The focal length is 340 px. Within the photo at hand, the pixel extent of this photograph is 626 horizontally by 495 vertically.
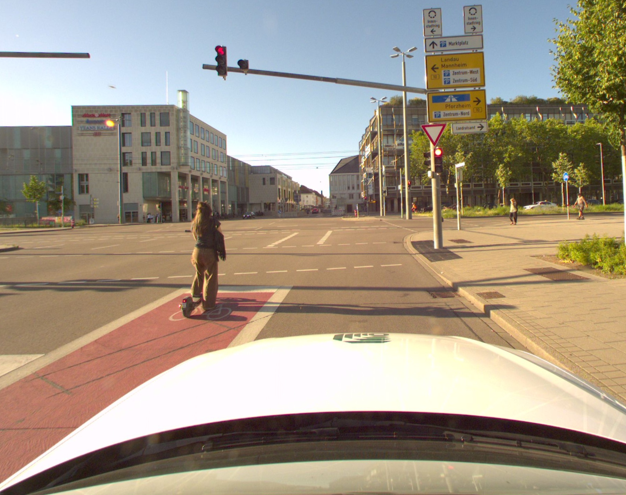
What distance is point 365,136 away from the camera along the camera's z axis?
2902 inches

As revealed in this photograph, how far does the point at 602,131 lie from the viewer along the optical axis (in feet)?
21.2

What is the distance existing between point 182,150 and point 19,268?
194ft

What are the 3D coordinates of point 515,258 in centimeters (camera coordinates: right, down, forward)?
(495, 29, 785)

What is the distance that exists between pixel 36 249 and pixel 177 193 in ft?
171

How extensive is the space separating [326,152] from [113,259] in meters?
25.2

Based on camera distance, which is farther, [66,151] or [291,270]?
[66,151]

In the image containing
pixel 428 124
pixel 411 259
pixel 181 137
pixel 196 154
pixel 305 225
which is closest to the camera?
pixel 411 259

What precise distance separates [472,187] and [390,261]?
62085mm

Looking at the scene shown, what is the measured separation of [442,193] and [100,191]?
2470 inches

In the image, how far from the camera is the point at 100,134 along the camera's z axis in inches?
2522

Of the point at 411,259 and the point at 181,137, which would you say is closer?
the point at 411,259

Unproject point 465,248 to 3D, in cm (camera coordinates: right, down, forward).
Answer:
(481, 6, 1025)

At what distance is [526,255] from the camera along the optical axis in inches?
322

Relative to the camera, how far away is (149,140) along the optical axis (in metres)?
63.7

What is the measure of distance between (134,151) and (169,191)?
9.22m

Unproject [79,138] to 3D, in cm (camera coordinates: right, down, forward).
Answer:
(-4045, -1921, 6419)

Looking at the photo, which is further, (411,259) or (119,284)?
(411,259)

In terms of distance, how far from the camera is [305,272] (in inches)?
316

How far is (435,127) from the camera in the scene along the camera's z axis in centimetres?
1040

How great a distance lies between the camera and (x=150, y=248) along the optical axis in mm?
14163

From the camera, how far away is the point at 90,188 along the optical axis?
2567 inches

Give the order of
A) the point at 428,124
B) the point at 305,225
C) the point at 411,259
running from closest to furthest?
1. the point at 411,259
2. the point at 428,124
3. the point at 305,225
